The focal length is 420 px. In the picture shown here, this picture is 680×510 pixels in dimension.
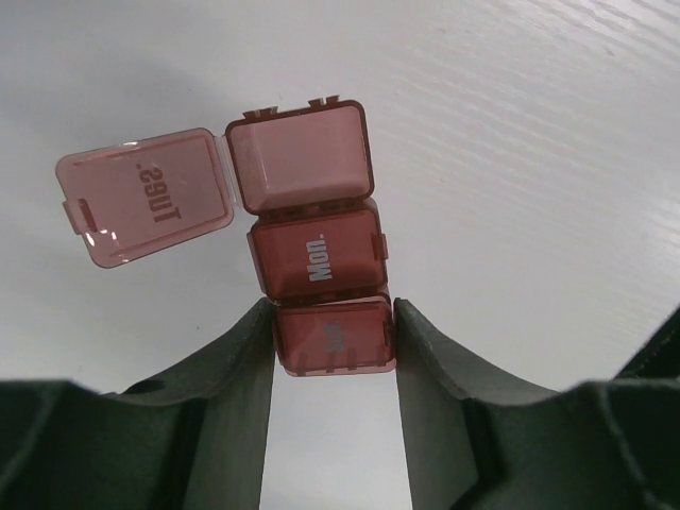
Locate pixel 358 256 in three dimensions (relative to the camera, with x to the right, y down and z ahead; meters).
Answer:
(0.004, 0.000, 0.125)

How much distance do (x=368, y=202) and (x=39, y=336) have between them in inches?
9.58

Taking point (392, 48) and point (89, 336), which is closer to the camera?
point (392, 48)

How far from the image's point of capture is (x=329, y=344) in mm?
136

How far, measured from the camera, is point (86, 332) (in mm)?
249

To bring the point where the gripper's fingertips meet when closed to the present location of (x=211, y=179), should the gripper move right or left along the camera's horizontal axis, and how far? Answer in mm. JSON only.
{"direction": "left", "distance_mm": 33}

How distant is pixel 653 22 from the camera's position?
15.8cm

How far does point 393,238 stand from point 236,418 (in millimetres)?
133

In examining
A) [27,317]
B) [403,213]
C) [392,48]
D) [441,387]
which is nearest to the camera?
[441,387]

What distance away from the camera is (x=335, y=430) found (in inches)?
10.41

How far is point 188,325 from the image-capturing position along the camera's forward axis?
9.44 inches

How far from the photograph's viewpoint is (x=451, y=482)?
69 mm

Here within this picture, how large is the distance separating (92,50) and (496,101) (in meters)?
0.177

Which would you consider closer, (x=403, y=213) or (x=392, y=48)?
(x=392, y=48)

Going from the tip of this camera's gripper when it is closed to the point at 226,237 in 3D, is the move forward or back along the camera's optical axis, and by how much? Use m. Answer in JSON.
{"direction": "forward", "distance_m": 0.064}

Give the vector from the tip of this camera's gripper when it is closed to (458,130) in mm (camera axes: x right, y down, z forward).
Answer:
(52, -74, 32)

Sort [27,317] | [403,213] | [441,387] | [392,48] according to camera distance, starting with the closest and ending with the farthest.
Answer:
[441,387], [392,48], [403,213], [27,317]

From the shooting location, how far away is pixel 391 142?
0.186 metres

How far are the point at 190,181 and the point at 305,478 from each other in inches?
9.89

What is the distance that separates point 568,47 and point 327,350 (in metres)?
0.151

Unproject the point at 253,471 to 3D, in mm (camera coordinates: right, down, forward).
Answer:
(-23, 54, 105)

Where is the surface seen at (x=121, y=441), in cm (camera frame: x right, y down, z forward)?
(-2.6, 2.1, 4.8)

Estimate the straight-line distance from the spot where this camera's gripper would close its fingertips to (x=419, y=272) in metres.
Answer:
0.075

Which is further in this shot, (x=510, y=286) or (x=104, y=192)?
(x=510, y=286)

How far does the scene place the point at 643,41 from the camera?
0.161m

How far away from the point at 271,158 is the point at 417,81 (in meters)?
0.091

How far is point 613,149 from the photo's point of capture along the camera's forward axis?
0.179m
